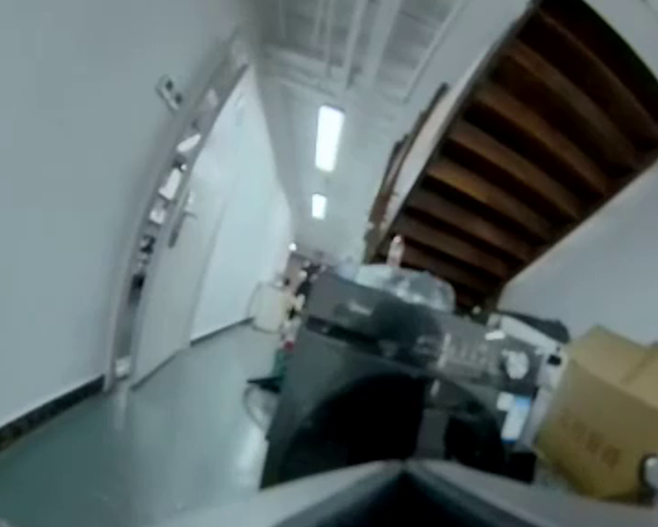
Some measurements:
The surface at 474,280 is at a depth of 231 cm.
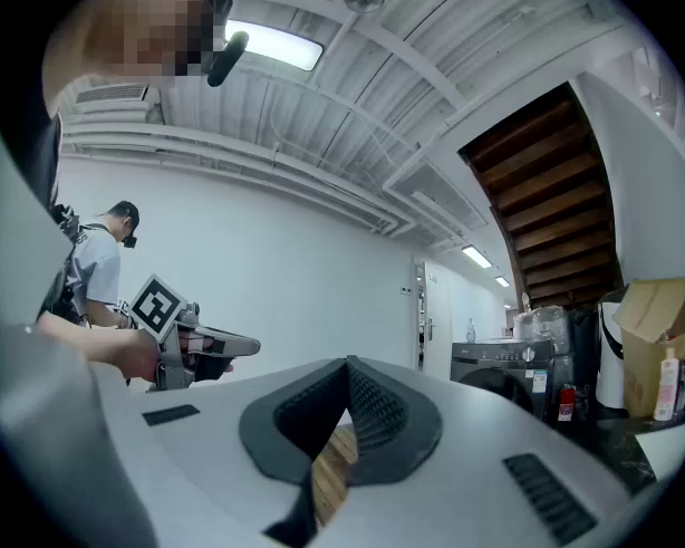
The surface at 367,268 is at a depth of 204 cm.
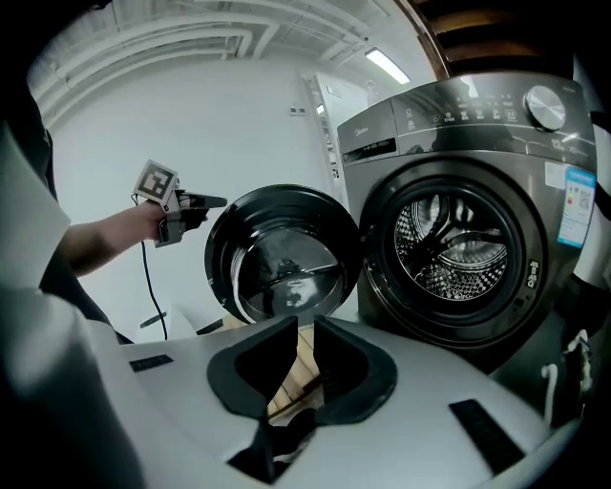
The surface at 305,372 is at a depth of 59 cm.
